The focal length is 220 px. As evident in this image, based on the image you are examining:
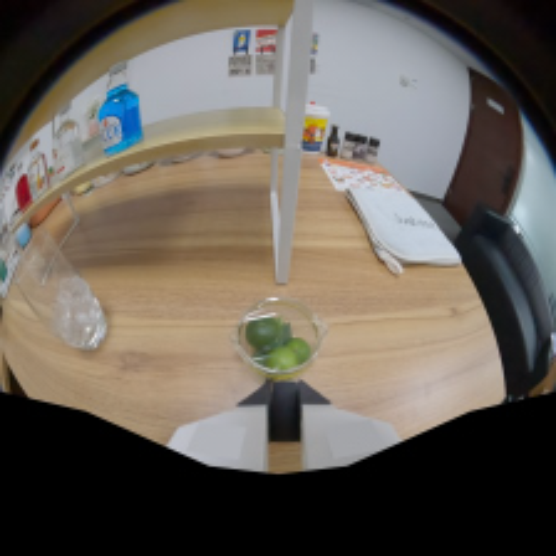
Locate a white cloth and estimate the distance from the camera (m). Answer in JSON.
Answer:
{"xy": [403, 224], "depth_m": 0.301}

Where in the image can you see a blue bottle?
(120, 117)

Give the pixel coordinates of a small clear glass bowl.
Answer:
(279, 338)

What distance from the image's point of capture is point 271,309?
0.17m

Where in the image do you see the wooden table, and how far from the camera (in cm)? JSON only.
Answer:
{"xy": [187, 237], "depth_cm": 28.3}

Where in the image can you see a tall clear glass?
(63, 291)

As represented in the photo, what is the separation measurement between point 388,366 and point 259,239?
0.22 m

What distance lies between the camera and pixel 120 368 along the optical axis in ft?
0.53

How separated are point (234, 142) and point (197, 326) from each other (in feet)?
0.55

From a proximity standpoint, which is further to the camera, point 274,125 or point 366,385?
point 366,385

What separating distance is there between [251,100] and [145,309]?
73.55 inches

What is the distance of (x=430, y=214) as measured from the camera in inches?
71.71

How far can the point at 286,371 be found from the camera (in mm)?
135

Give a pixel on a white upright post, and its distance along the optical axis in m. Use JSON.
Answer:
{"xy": [289, 150], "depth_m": 0.120}

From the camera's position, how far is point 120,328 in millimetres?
189

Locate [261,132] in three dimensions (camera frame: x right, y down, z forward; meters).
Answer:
(-0.010, -0.093, 0.114)

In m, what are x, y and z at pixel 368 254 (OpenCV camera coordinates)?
(0.124, -0.034, 0.278)

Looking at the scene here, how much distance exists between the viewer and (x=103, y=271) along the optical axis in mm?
238

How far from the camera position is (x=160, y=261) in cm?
25.2

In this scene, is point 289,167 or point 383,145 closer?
point 289,167

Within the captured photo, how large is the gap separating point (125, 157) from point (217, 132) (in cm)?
7.2

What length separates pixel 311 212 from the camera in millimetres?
333

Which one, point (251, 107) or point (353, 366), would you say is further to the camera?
point (251, 107)
